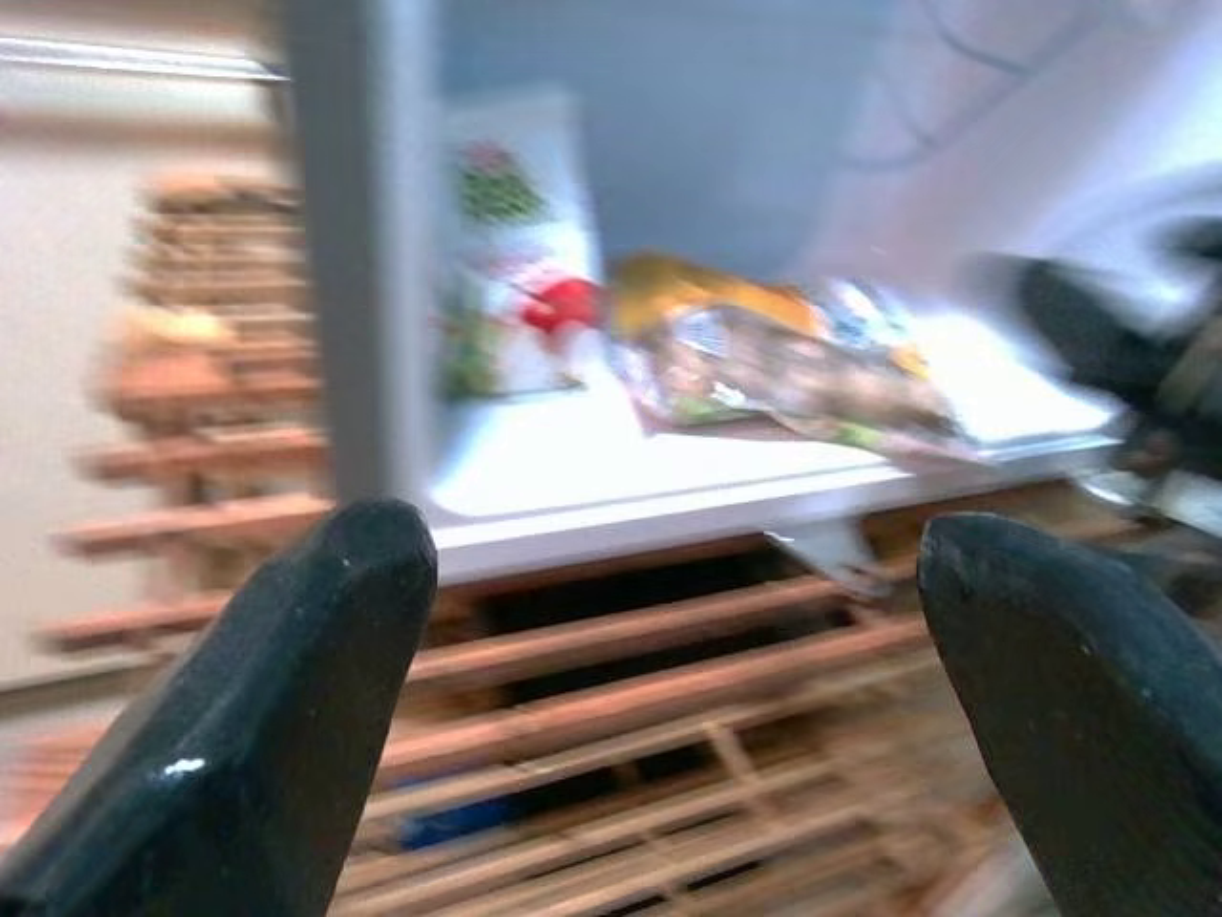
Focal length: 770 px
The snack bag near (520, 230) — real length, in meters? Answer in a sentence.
The estimated length of the snack bag near (520, 230) is 0.118 meters.
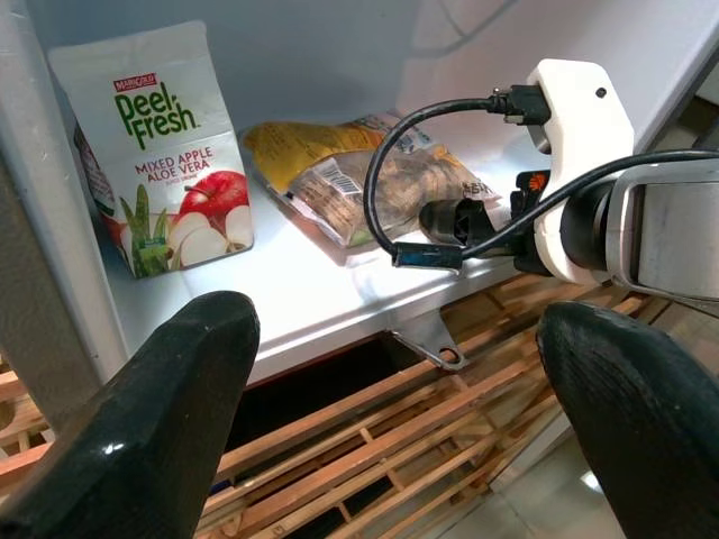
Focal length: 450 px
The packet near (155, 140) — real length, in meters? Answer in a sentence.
The estimated length of the packet near (155, 140) is 0.113 meters.
